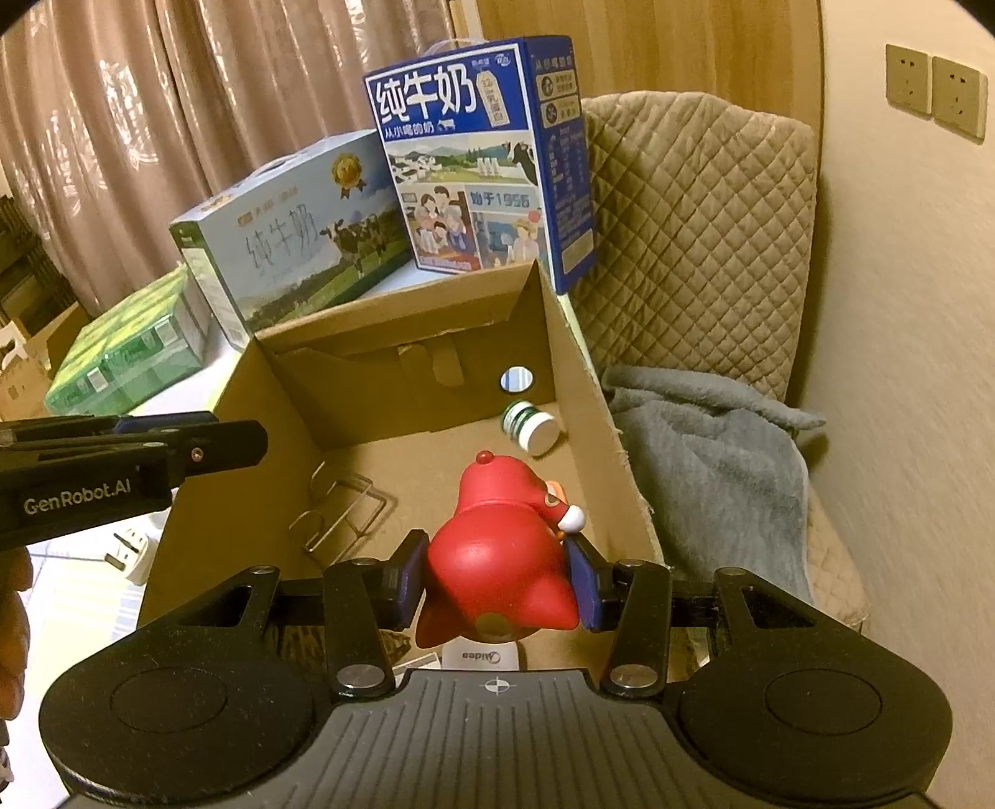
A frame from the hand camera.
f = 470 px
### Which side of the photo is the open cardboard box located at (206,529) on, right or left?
Left.

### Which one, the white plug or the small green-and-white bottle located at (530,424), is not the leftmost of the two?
The small green-and-white bottle.

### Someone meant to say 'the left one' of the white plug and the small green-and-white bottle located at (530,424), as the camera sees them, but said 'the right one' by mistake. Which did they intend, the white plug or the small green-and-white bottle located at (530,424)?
The white plug.

